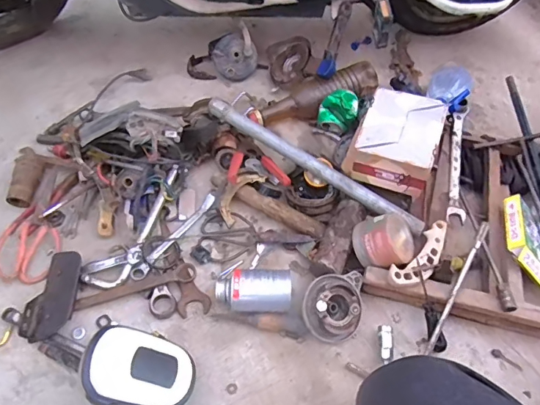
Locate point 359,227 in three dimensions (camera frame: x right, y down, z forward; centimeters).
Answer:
(14.3, 3.9, 70.7)

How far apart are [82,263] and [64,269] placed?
0.089 ft

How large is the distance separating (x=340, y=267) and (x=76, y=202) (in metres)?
0.477

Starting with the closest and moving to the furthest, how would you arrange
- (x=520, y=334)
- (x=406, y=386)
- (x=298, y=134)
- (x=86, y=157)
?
1. (x=406, y=386)
2. (x=520, y=334)
3. (x=86, y=157)
4. (x=298, y=134)

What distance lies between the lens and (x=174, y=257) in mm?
746

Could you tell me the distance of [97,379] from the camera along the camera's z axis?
55.5 cm

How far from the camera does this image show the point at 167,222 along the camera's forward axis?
30.82 inches

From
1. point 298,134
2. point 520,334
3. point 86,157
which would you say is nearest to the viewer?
point 520,334

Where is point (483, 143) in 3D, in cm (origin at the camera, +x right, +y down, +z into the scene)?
(41.3, -11.5, 86.4)

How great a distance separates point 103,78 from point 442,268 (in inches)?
31.22

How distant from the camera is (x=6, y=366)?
64.5 centimetres

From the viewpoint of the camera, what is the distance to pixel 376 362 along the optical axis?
2.208 ft

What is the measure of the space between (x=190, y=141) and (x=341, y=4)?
42.4 centimetres

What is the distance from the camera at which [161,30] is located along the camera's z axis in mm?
1107

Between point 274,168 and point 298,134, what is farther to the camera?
point 298,134

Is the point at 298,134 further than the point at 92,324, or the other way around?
the point at 298,134

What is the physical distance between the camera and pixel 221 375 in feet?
2.140

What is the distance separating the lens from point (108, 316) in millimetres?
690

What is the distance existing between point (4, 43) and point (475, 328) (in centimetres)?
111.9

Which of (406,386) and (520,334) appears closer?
(406,386)

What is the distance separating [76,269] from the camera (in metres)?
0.704

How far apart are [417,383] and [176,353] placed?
1.120 ft

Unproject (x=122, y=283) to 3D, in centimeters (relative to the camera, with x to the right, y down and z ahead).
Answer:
(-23.6, 12.9, 71.1)
